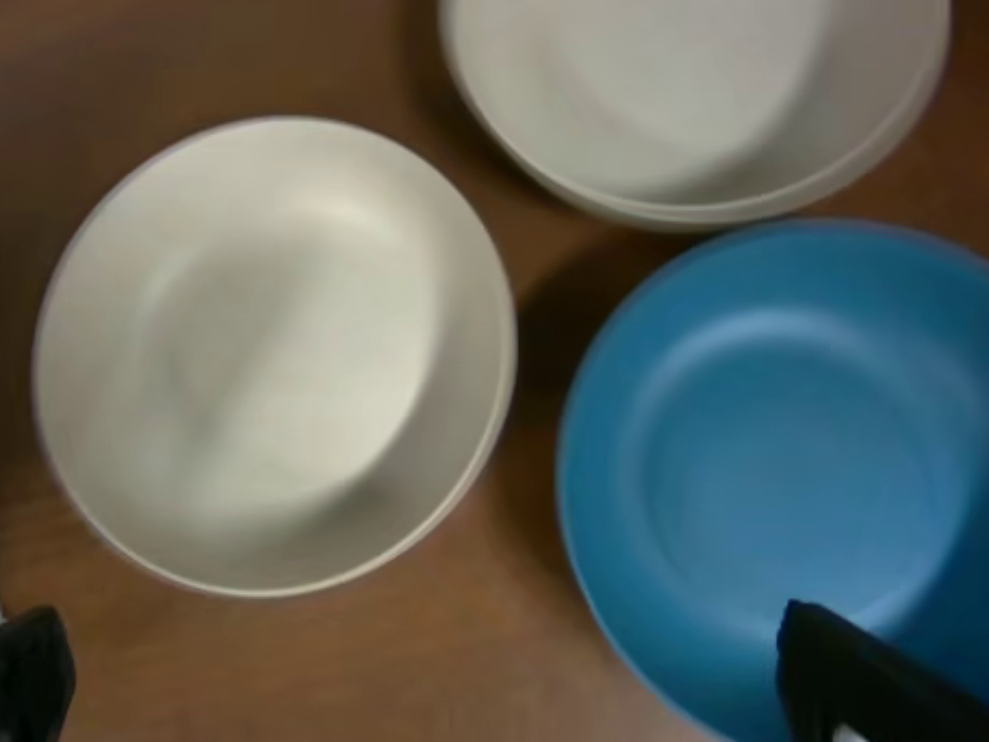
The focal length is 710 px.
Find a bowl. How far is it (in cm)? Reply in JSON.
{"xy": [276, 346], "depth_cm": 34.0}
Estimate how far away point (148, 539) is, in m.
0.290
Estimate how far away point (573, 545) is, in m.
0.255
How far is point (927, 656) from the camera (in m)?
0.267
